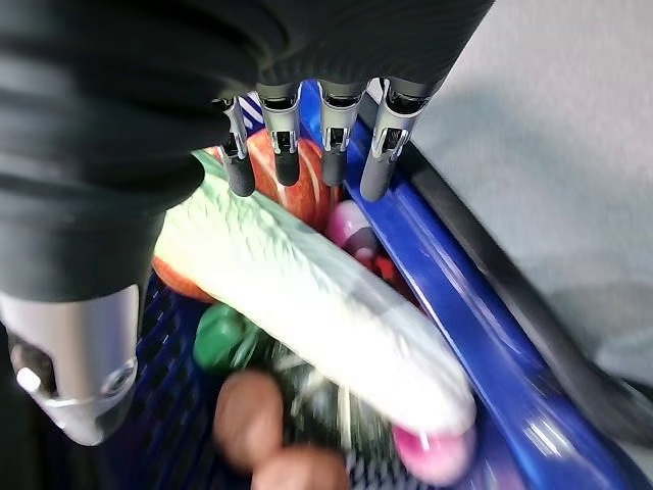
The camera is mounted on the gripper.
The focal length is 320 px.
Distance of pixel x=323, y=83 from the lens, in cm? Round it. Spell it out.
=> twelve centimetres
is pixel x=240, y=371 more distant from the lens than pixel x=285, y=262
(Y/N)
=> Y
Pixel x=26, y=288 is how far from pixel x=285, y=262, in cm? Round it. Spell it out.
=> eighteen centimetres
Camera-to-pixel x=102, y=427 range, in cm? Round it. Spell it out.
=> eight centimetres
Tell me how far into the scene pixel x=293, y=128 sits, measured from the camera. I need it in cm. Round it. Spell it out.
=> fourteen centimetres
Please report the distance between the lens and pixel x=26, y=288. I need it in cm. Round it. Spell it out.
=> five centimetres
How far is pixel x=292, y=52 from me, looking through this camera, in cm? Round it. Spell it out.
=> seven centimetres
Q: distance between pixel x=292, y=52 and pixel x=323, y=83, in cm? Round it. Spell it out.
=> six centimetres
